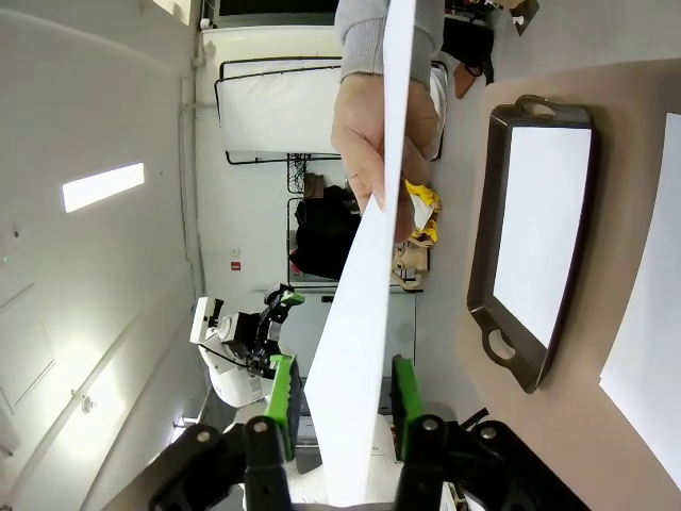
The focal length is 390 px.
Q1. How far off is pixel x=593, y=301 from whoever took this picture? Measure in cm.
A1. 39cm

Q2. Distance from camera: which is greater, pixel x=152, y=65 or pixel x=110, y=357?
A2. pixel x=152, y=65

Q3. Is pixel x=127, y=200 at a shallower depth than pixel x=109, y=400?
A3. no

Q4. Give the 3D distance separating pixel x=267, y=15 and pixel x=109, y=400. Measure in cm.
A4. 404cm

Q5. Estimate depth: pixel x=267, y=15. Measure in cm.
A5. 358cm

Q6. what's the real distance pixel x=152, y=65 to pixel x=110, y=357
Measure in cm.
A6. 254cm

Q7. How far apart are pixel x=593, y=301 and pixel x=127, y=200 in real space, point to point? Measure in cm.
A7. 312cm

